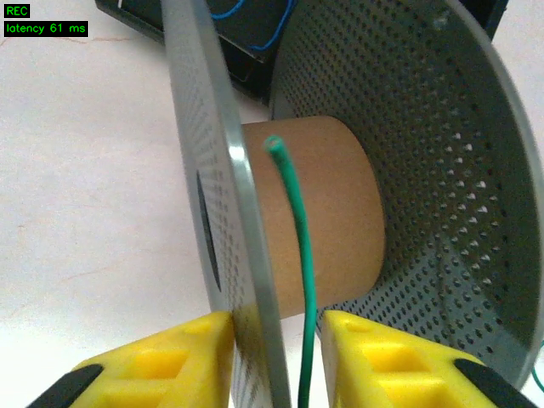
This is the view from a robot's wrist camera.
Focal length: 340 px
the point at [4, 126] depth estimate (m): 0.215
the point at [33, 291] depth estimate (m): 0.214
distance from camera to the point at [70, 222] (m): 0.222
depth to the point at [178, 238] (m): 0.241
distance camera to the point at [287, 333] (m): 0.259
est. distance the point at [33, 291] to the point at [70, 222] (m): 0.049
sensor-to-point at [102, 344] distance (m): 0.223
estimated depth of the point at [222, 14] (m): 0.249
